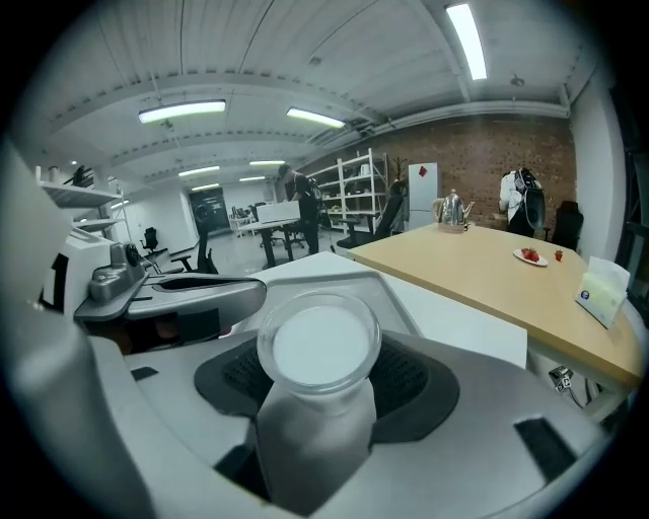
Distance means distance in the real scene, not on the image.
Based on this photo, what's the distance between point column 285, row 176 and point column 265, row 235?

0.88 metres

Does point column 341, row 167 appear deeper in the image than point column 265, row 235? (Y/N)

Y

How far does point column 191, row 247 lie from the point of view of this shot?

5.02 metres

Depth of point column 250, row 228 from the viewer?

1.89 metres

Is point column 249, row 175 further away from the camera than point column 454, row 177? (Y/N)

Y

At what distance from the camera does point column 285, row 176 appear?

1.98 metres

Give me the direct distance from point column 454, row 177 to point column 341, row 167.

2.55 metres

